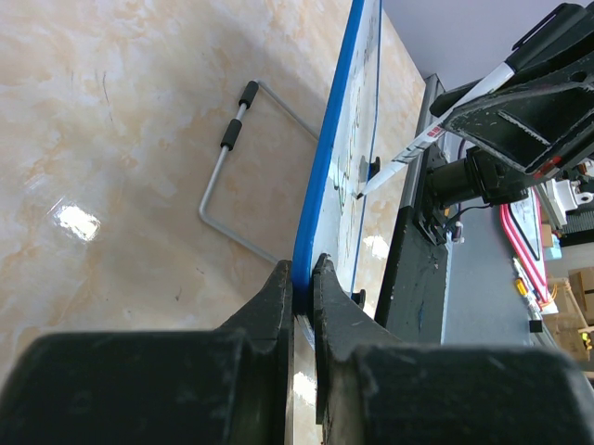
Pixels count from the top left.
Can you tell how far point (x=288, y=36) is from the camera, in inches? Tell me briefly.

The estimated depth of point (x=288, y=36) from the camera is 15.2 in.

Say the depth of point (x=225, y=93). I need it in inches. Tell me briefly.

In this image, the depth of point (x=225, y=93) is roughly 11.7 in.

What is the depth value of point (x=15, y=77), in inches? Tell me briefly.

The camera sees point (x=15, y=77) at a depth of 7.4 in.

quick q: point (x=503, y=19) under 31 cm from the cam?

No.

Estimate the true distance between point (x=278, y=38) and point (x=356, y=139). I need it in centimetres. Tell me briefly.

Measured in 3D, the distance from point (x=278, y=38) to point (x=356, y=139) is 21.2 cm.

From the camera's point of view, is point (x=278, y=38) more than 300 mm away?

Yes.

